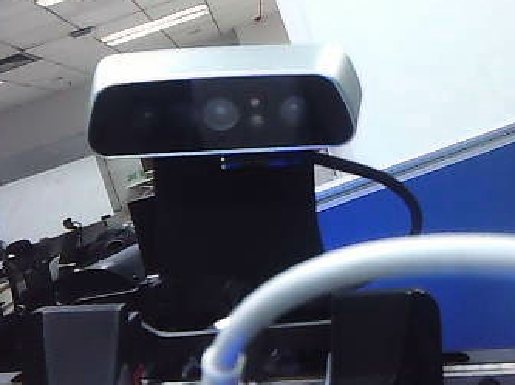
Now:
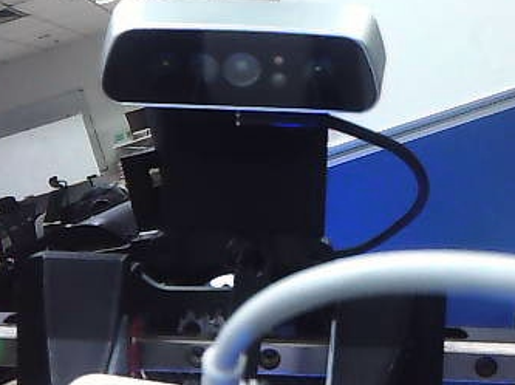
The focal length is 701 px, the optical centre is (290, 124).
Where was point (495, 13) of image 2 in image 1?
[503, 44]
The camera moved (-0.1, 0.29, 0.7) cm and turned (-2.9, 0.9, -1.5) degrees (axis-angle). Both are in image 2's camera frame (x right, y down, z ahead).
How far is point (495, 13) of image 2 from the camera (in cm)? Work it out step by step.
In image 1: (503, 44)
Lens distortion: small
With the camera's turn undone = (503, 44) rotated by (2.9, -0.9, 1.5) degrees = (495, 14)
Disparity in y = 14 - 13 = 1 px, too small to triangulate
Depth by eye ~ 190.1 cm
